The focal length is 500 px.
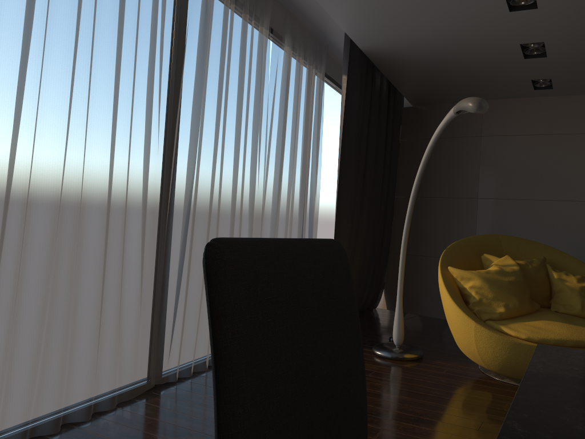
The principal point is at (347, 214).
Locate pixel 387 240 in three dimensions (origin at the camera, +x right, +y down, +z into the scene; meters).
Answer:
(0.47, 0.31, 5.88)

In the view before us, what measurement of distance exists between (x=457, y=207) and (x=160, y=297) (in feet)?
12.3

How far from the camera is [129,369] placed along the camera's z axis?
261cm

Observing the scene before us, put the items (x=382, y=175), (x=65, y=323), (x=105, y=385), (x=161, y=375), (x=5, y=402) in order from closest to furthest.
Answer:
(x=5, y=402) → (x=65, y=323) → (x=105, y=385) → (x=161, y=375) → (x=382, y=175)

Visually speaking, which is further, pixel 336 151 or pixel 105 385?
pixel 336 151

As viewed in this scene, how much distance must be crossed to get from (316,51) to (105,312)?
3064 millimetres

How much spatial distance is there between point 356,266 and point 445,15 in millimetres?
2562

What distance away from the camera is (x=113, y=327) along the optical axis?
2.49 metres

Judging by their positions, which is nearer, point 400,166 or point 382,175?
point 382,175

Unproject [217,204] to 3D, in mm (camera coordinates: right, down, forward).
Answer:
(-845, -62, 3271)

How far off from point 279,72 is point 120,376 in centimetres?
252

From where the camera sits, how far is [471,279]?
354 centimetres

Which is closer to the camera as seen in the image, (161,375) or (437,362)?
(161,375)

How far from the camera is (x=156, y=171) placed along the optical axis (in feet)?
8.87

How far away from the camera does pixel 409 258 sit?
6034 millimetres

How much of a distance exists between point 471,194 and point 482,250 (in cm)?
167

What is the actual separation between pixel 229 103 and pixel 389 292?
11.5ft

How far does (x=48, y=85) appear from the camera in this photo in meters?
2.13

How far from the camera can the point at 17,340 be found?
205cm

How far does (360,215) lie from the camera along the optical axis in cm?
509

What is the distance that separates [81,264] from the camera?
233 centimetres

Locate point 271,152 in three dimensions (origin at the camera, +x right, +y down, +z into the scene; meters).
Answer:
(-0.60, -0.49, 3.98)

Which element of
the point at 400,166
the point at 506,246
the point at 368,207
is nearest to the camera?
the point at 506,246
